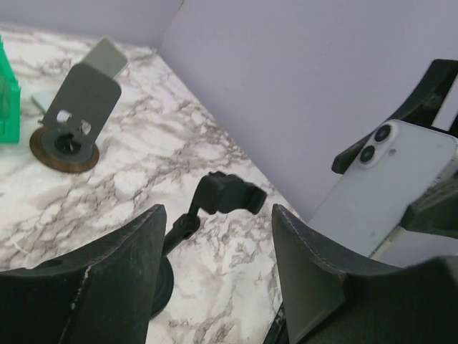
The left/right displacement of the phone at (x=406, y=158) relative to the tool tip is 0.117 m to the right.
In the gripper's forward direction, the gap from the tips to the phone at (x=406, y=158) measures 0.039 m.
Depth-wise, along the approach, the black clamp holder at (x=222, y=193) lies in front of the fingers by 0.050 m.
